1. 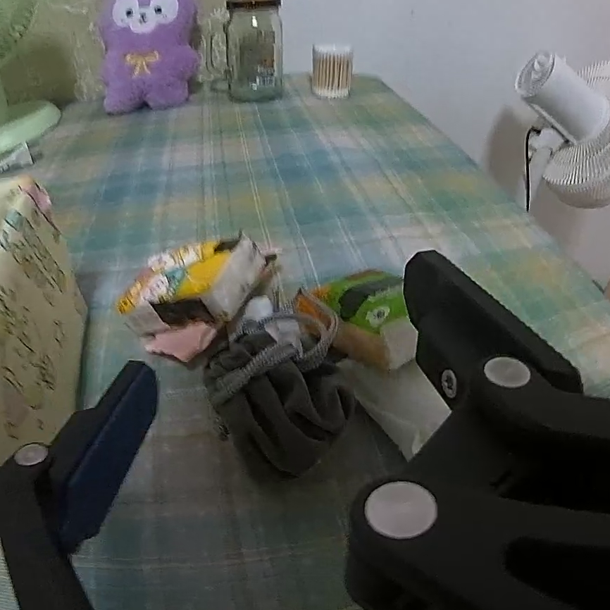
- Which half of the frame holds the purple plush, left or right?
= left
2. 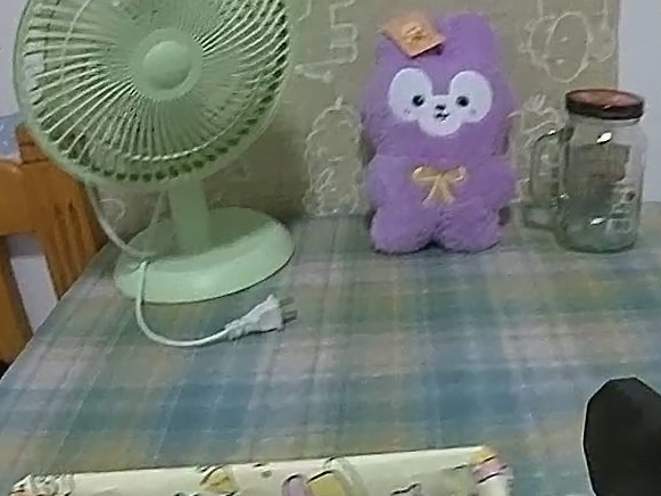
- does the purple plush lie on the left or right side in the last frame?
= right
